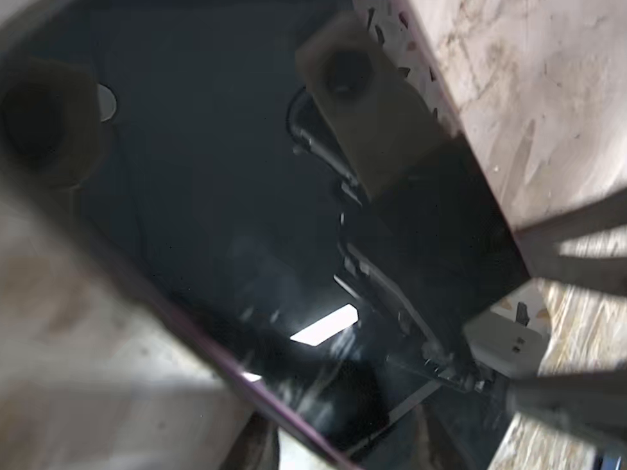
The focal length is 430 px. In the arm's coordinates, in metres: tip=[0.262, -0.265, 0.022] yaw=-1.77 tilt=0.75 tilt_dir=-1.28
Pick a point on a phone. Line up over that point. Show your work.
Phone: pixel (209, 106)
Spot straight below the gripper: (317, 416)
Gap right in the image ~ -0.022 m
Gap up in the image ~ 0.066 m
Image right, in the arm's axes = (cos(yaw), sin(yaw)) = (cos(-1.77), sin(-1.77)) = (-0.198, -0.980)
Image up, in the arm's axes = (-sin(yaw), cos(yaw)) = (0.980, -0.198)
Move = gap right * image right + gap up * image up = -0.022 * (-0.198, -0.980) + 0.066 * (0.980, -0.198) = (0.069, 0.008) m
Target = tip + move = (0.262, -0.265) + (0.069, 0.008) = (0.331, -0.257) m
Distance to move = sqrt(0.069**2 + 0.008**2) = 0.069 m
Lined up already (within 0.02 m)? 0.069 >= 0.02, so no
